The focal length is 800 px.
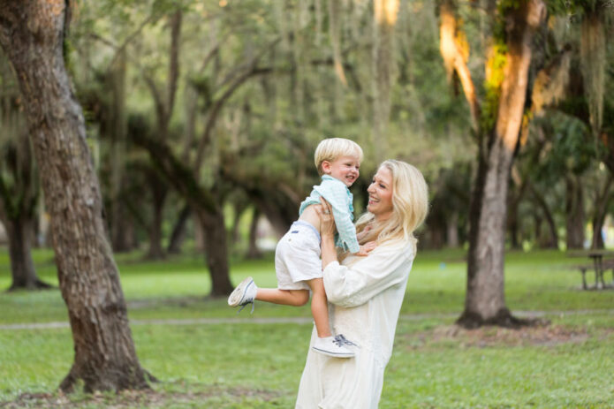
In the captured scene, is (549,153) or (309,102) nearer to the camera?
(309,102)

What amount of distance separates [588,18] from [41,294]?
55.6 feet

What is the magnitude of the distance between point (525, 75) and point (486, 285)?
2.90 meters

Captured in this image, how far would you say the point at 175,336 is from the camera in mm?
12516

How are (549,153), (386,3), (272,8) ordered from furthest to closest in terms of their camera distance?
(549,153) > (272,8) > (386,3)

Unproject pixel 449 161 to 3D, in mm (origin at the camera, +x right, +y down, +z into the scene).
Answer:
(4510, -1373, 25312)

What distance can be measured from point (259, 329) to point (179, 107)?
12.2 meters

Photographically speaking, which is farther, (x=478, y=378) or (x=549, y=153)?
(x=549, y=153)

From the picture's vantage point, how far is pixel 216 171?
2081 centimetres

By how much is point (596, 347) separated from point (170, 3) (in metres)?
10.1

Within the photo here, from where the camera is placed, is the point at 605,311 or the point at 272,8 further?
the point at 272,8

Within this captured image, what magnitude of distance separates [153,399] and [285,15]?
9.96 meters

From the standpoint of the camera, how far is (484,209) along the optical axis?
11016 mm

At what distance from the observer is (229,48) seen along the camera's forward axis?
21359 millimetres

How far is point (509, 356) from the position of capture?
9.13m

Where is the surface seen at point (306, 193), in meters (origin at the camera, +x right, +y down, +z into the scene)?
(-0.03, -0.34, 25.27)

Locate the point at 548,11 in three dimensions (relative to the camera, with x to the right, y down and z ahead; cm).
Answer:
(317, -253, 1050)

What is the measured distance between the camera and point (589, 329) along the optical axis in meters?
9.99

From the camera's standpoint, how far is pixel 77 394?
7191 millimetres

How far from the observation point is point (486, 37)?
11.7 meters

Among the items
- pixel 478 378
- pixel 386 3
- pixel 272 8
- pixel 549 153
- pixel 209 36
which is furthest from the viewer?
pixel 549 153

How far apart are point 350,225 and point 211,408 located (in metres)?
3.86

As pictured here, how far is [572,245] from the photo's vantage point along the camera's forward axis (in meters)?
32.1
